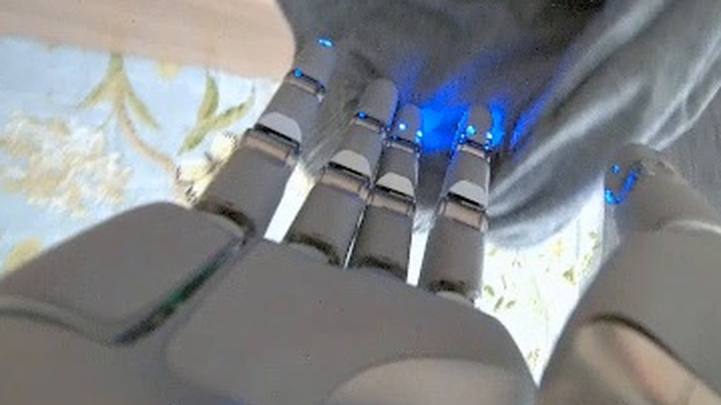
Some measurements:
Distance, the surface at column 79, row 43 to the surface at column 527, row 265 (cm)?
73.2
What distance is the surface at column 233, row 69 from the camera at (cm)?
46.0
How far does the surface at column 527, row 265 lie from the point of view of this shot (cm)?
81.9
Can you measure the surface at column 272, row 43 to the surface at column 103, row 69 (cm)?
14.5
Camera distance of the surface at column 79, row 43 (cm)?
38.8
What's the depth to the surface at column 272, row 43 (cm)?
39.5
Range to the surface at column 113, row 75 (cm)?
41.4
